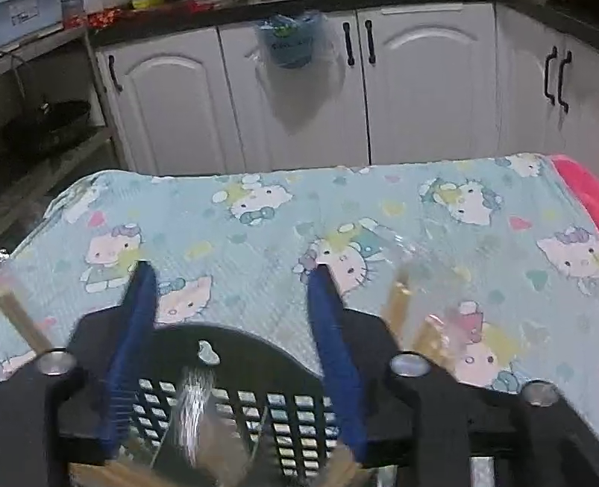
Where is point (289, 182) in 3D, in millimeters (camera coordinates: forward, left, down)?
(630, 14, -84)

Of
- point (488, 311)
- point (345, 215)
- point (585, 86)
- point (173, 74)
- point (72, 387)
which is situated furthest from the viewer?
point (173, 74)

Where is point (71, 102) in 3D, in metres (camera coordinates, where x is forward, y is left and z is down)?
(1.356, 0.765, -0.462)

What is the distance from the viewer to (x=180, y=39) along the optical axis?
1.23 metres

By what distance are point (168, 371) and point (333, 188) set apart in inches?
16.22

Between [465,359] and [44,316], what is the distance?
424 mm

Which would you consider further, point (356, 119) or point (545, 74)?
point (356, 119)

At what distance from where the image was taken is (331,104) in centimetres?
130.9

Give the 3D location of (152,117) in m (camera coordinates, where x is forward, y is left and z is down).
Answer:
(1.393, 0.475, -0.405)

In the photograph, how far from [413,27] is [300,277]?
97.4cm

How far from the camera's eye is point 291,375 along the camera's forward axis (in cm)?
21.7

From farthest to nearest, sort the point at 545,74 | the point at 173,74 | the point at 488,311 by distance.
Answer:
the point at 173,74 > the point at 545,74 > the point at 488,311

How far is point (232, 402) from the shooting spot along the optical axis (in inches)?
9.31

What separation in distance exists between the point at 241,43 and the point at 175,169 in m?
0.51

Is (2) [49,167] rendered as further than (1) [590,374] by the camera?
Yes

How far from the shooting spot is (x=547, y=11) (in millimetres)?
738

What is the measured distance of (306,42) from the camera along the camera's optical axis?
1144 millimetres

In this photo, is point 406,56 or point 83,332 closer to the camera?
point 83,332

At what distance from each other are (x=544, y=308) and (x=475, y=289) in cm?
7.2

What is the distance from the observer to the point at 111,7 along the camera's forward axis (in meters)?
1.48

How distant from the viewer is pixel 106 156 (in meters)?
1.42

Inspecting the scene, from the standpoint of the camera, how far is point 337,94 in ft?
4.23

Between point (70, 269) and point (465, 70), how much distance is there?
3.751 feet
